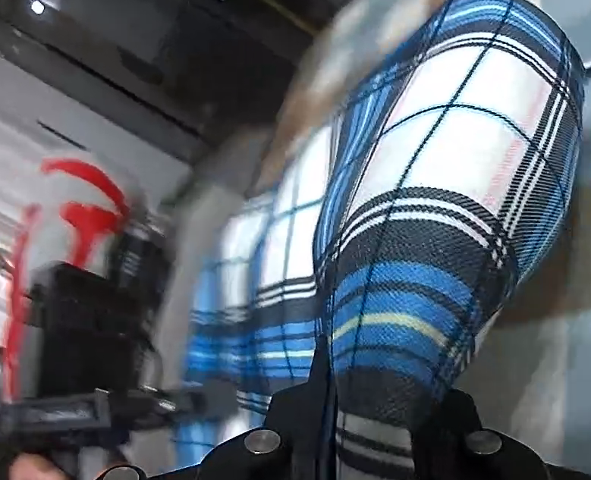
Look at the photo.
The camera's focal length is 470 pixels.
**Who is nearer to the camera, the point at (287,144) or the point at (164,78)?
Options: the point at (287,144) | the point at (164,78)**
the point at (287,144)

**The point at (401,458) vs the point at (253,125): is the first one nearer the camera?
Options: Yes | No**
Yes

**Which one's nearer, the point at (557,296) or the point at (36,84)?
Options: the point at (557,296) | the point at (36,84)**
the point at (557,296)

